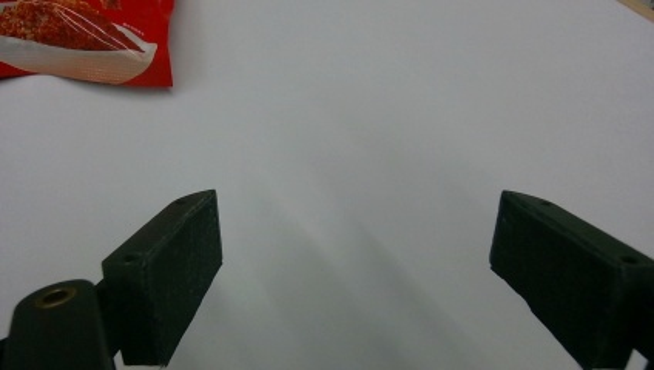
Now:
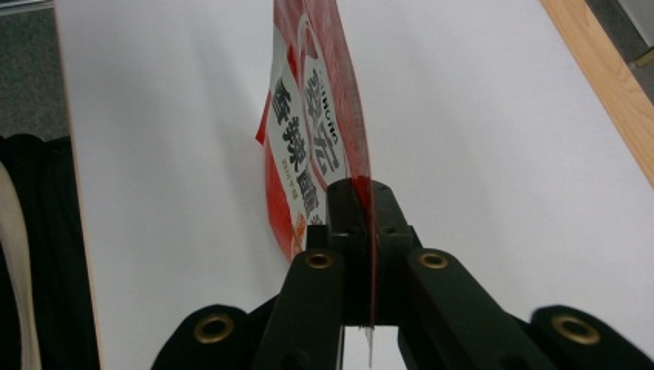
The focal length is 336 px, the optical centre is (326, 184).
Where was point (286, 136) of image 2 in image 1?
out of view
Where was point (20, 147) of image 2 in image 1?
out of view
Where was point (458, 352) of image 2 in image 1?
on the gripper
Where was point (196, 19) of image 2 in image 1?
out of view
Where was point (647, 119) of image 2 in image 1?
out of view
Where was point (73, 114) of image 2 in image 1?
out of view
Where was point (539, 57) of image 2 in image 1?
out of view
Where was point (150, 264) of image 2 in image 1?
out of view
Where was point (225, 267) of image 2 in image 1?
[118, 192]
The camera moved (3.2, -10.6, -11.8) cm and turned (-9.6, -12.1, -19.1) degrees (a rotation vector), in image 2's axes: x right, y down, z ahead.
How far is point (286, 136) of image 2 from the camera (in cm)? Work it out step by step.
Same point in image 1: out of view, so can't triangulate
Estimated depth ≈ 19.5 cm
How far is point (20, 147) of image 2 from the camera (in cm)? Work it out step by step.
Same point in image 1: out of view, so can't triangulate
Estimated depth ≈ 38.6 cm
